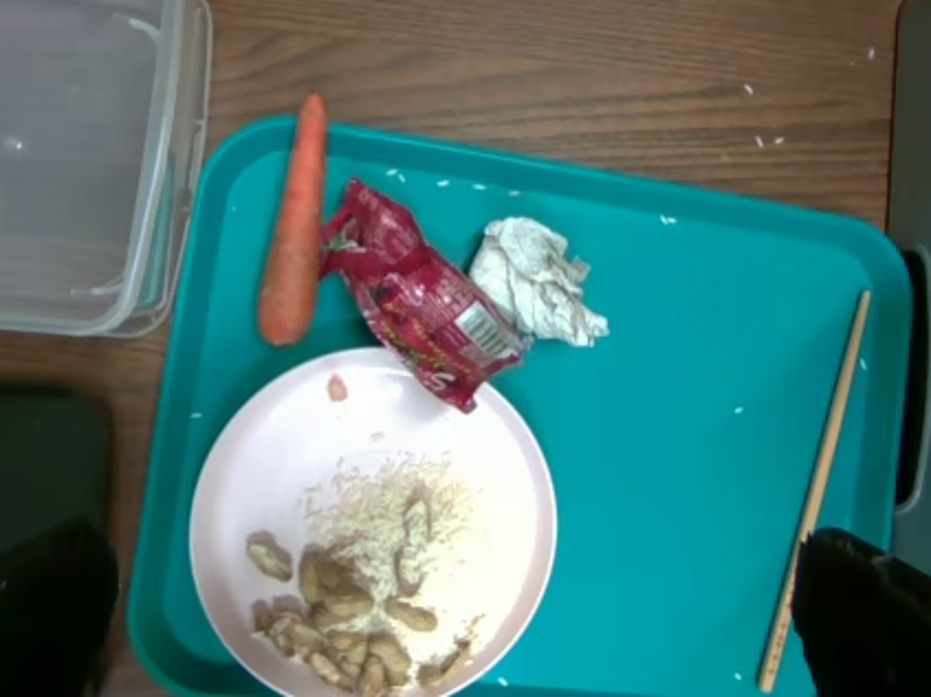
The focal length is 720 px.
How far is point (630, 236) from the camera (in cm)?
41.2
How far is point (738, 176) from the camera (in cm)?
42.7
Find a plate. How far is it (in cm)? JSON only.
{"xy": [302, 436], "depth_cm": 37.5}
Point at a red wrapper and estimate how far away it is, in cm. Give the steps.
Pixel: (434, 319)
Opposite edges: (338, 214), (488, 377)
Size in pixels = sqrt((488 - 338)^2 + (377 - 214)^2) = 222 px
True size: about 11.5 cm
Distance from the camera = focal length * true size / size in pixels = 720 * 11.5 / 222 = 37.3 cm
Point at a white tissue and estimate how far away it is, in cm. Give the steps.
Pixel: (527, 278)
Opposite edges: (489, 228), (593, 341)
Size in pixels = sqrt((593 - 489)^2 + (341 - 228)^2) = 154 px
True size: about 7.8 cm
Distance from the camera = focal length * true size / size in pixels = 720 * 7.8 / 154 = 36.5 cm
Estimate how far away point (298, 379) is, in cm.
36.6
